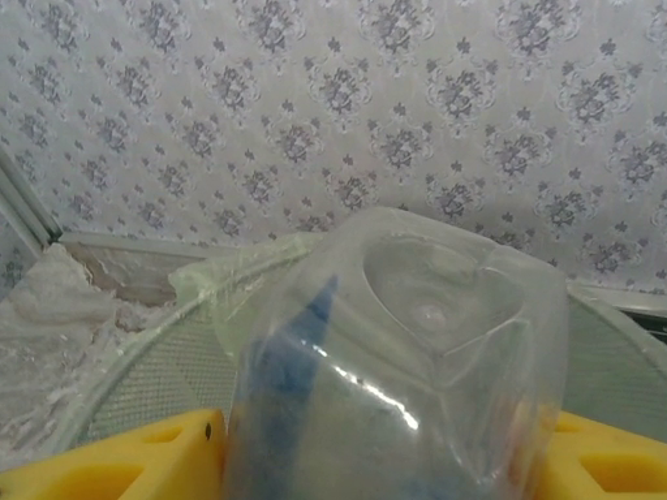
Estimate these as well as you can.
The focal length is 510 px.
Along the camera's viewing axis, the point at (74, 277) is 69.0 centimetres out.
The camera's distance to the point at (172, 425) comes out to 8.4 centimetres.
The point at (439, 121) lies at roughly 48.9 centimetres from the camera.
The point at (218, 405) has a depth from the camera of 28.5 centimetres.
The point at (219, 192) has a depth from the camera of 63.9 centimetres.
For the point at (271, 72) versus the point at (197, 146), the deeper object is the point at (197, 146).
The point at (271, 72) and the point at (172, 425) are 46.3 centimetres apart.
